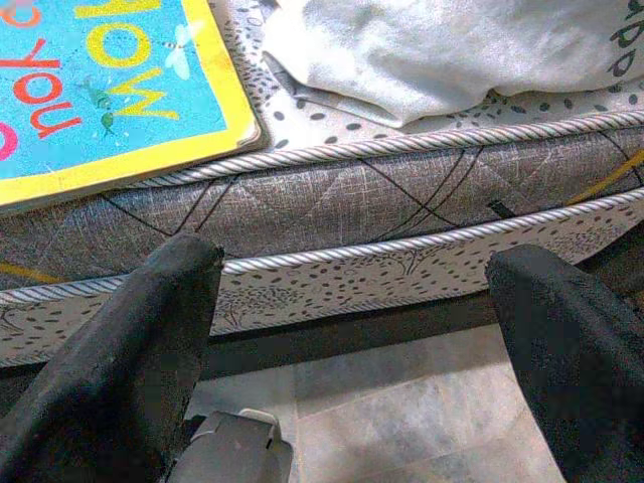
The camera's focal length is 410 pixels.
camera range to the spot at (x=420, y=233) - 26.8 centimeters.
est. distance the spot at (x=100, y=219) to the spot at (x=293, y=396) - 41.2 centimeters.
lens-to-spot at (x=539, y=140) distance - 24.0 centimeters.
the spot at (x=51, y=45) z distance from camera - 22.5 centimeters.
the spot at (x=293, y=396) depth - 55.4 centimeters.
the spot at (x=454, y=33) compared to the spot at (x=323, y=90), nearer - The spot at (x=454, y=33).
